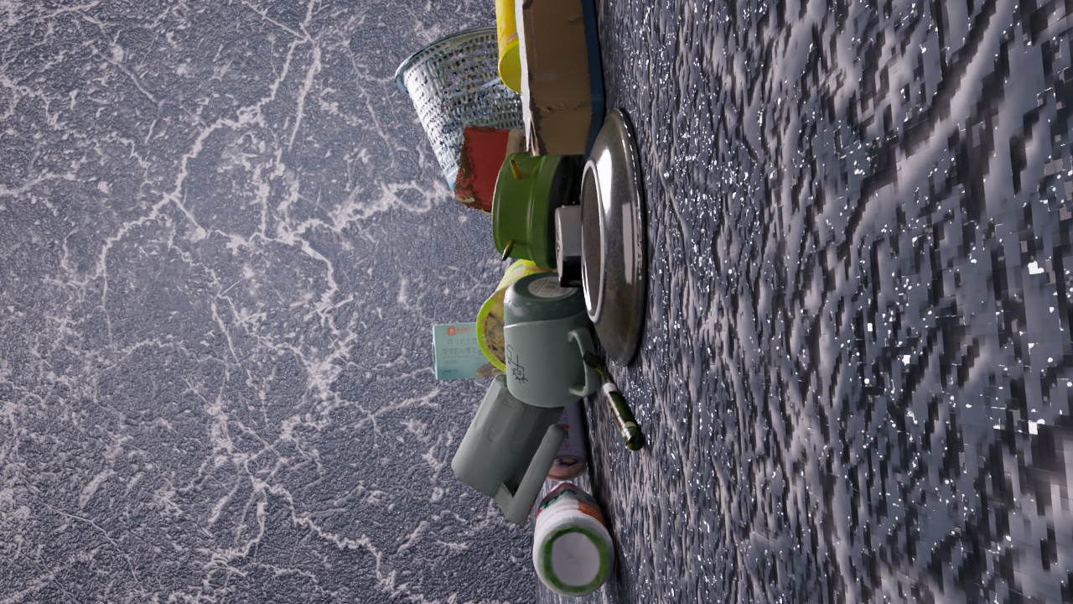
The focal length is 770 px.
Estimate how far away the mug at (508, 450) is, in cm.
76.5
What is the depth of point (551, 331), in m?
0.675
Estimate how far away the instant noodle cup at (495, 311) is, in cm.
85.8
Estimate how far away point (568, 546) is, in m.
0.687
